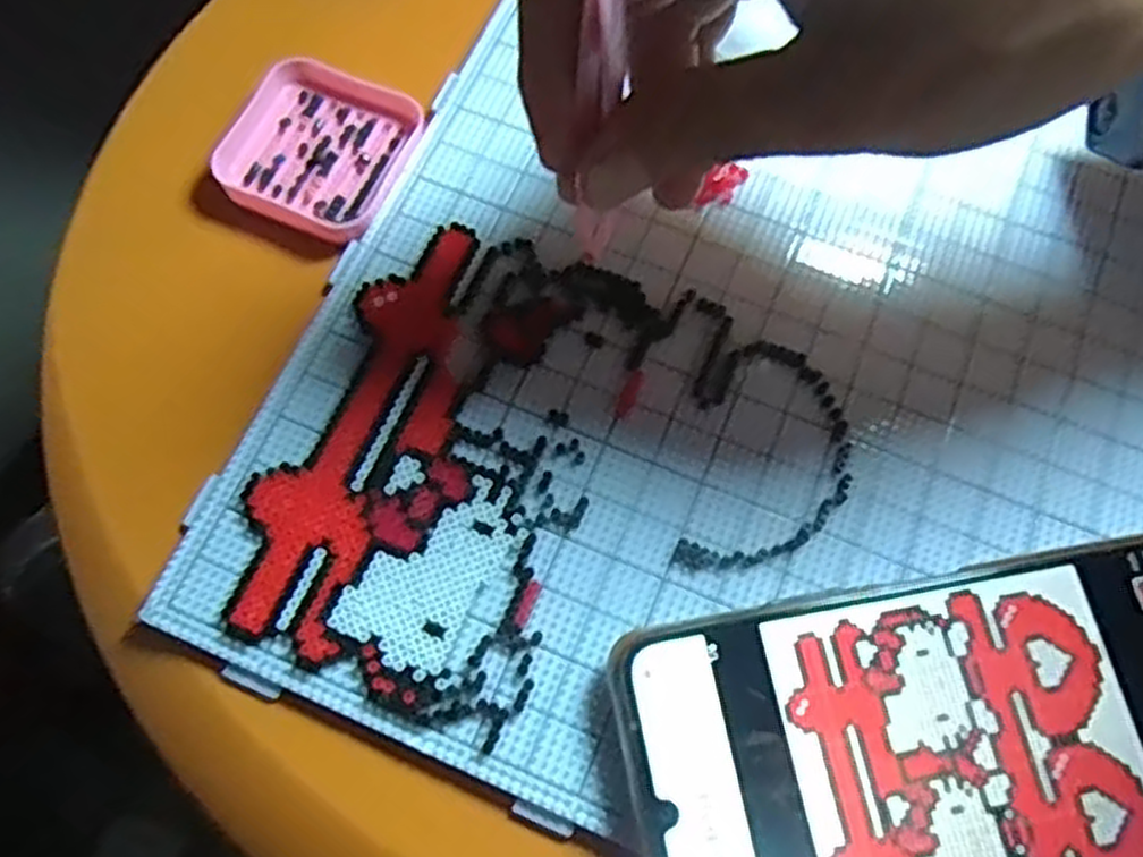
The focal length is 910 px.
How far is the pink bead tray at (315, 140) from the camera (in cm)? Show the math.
Edges: (355, 77), (272, 221)
Real size: about 4.9 cm
Apparent size = sqrt((355 - 272)^2 + (221 - 77)^2) = 166 px
Distance = focal length * real size / apparent size = 910 * 4.9 / 166 = 26.9 cm
